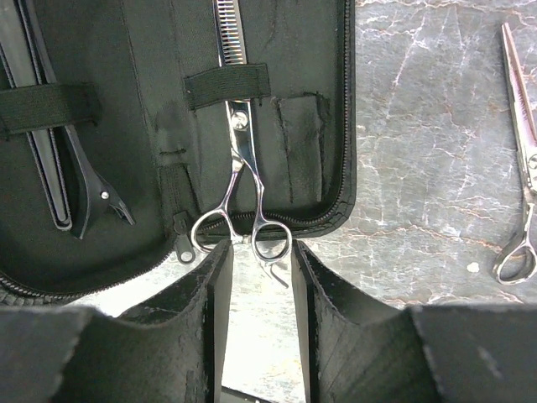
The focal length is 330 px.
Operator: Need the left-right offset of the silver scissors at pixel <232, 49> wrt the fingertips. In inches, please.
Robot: Estimate: 0.6 in to the left.
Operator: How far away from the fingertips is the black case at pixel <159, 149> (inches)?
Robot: Approximately 3.2 in.
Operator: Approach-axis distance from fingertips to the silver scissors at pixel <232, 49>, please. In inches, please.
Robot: 3.3 in ahead.
